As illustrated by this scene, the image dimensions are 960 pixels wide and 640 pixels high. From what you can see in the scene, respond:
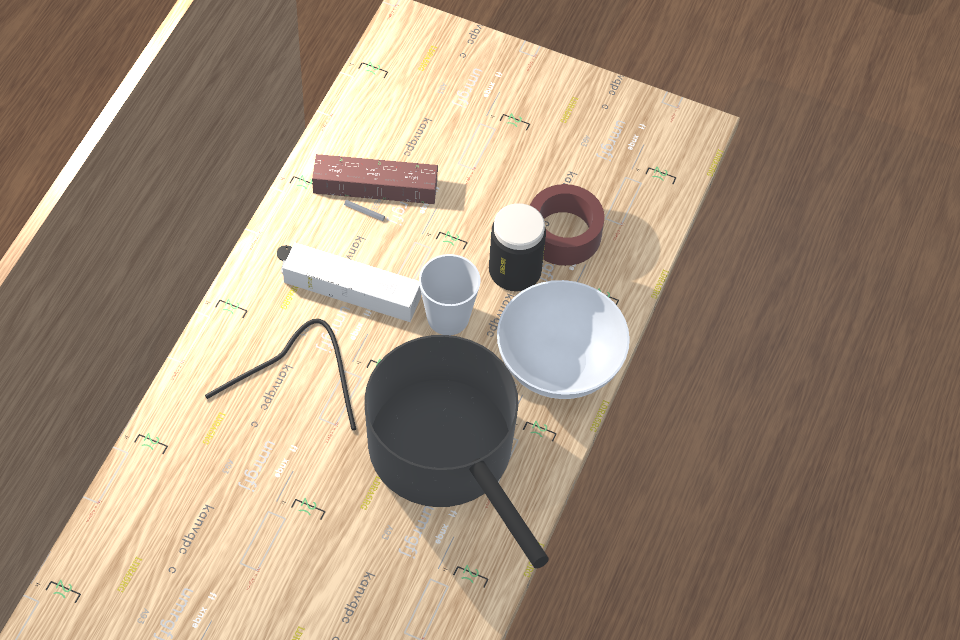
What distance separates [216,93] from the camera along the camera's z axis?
2.939 m

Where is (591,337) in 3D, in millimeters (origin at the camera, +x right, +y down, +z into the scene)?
(155, 24, 2663)

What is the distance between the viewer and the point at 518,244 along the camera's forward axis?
2.609 metres

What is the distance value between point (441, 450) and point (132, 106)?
641 mm

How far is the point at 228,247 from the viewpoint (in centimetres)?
326.3

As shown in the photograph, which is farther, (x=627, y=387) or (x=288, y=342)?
(x=627, y=387)

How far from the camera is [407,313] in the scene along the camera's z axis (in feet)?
8.728

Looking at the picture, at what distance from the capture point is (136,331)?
299.1 centimetres

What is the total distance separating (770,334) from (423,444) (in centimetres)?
131.4

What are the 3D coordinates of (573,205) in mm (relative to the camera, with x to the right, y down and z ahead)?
(135, -165, 2765)

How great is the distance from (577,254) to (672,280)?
3.554 feet

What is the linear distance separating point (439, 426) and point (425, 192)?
369 mm

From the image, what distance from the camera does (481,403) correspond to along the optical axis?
2.611m

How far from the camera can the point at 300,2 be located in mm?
4106

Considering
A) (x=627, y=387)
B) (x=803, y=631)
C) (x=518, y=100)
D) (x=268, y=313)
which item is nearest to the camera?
(x=268, y=313)

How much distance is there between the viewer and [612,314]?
2637 millimetres

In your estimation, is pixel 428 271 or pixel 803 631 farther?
pixel 803 631

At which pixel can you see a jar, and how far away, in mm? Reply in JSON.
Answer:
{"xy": [517, 247], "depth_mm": 2614}
